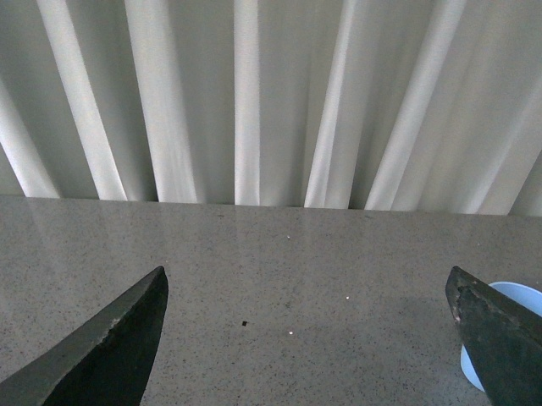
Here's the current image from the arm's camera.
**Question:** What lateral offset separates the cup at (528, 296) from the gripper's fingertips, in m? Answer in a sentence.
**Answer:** The arm's lateral step to align the jaws with the cup at (528, 296) is 0.249 m right.

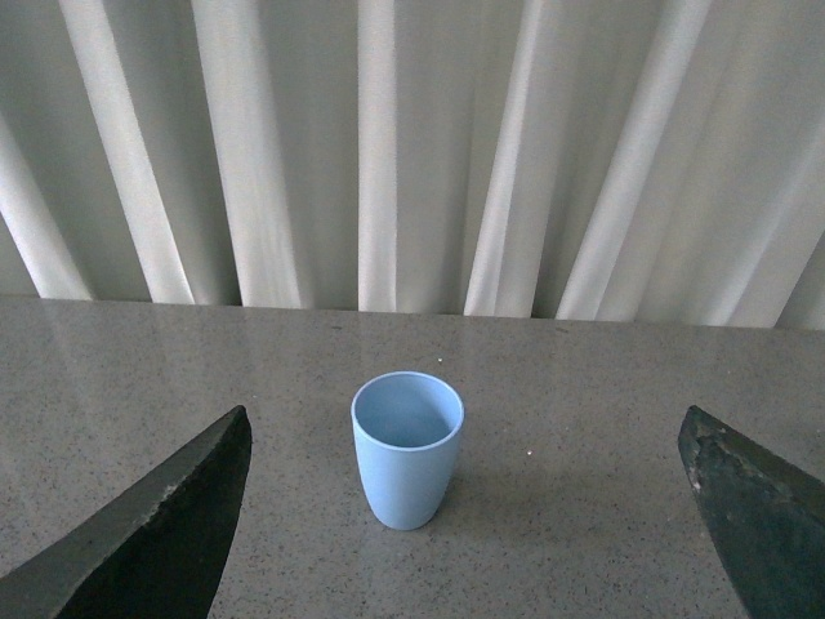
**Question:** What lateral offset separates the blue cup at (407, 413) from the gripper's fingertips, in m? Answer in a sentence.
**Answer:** The arm's lateral step to align the jaws with the blue cup at (407, 413) is 0.011 m left.

